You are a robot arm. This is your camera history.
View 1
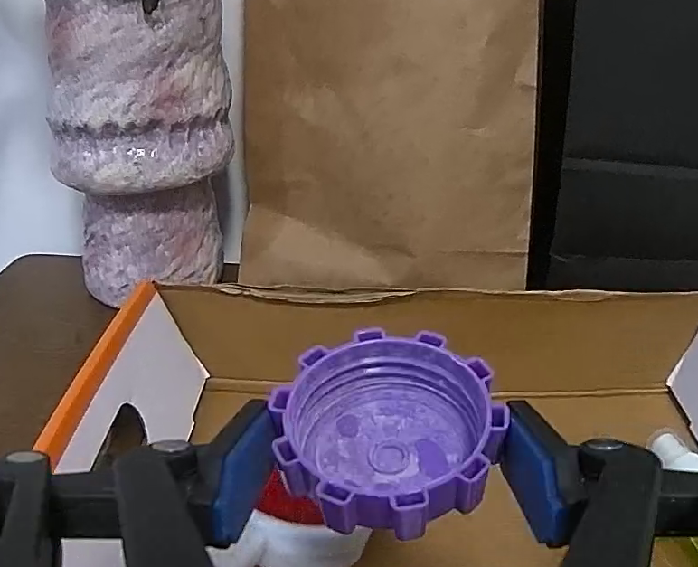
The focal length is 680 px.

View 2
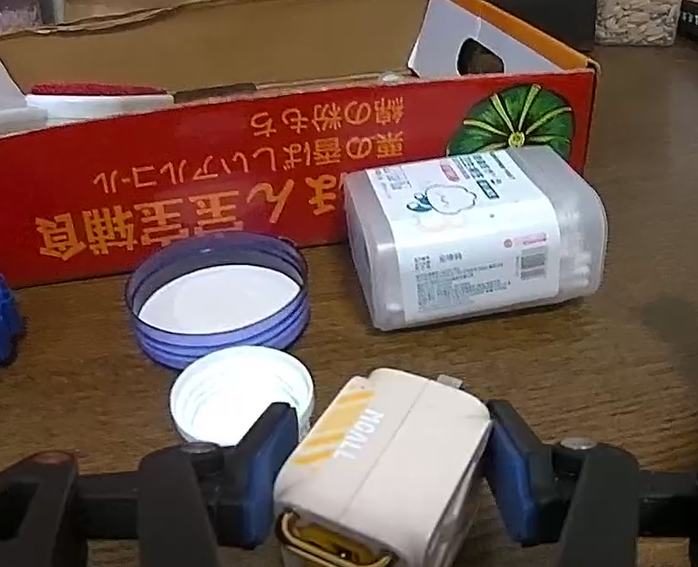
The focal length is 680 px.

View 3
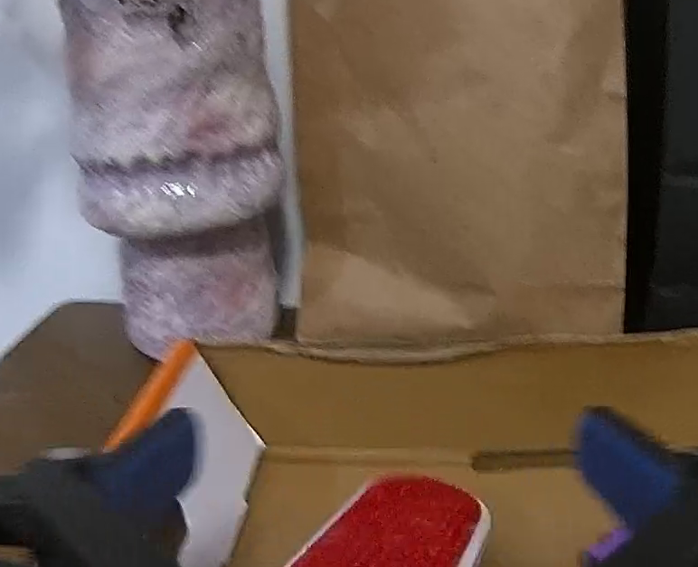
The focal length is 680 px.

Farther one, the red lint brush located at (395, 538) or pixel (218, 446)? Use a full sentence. Of the red lint brush located at (395, 538) and pixel (218, 446), the camera is farther from pixel (218, 446).
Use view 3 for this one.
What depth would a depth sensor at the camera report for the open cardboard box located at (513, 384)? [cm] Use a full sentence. The range from the camera to the open cardboard box located at (513, 384) is 30.3 cm.
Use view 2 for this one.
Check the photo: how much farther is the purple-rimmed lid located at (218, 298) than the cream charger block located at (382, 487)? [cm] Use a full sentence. Subtracting the depth of the cream charger block located at (382, 487) from that of the purple-rimmed lid located at (218, 298) gives 12.6 cm.
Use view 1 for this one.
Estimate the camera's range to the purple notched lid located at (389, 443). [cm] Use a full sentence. Relative to the camera, the purple notched lid located at (389, 443) sits at a depth of 14.9 cm.
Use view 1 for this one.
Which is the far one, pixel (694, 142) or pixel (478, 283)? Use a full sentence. Given pixel (694, 142) and pixel (478, 283), the farther one from the lens is pixel (478, 283).
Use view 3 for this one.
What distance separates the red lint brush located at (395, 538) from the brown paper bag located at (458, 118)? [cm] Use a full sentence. Going straight from the red lint brush located at (395, 538) to the brown paper bag located at (458, 118) covers 24.2 cm.
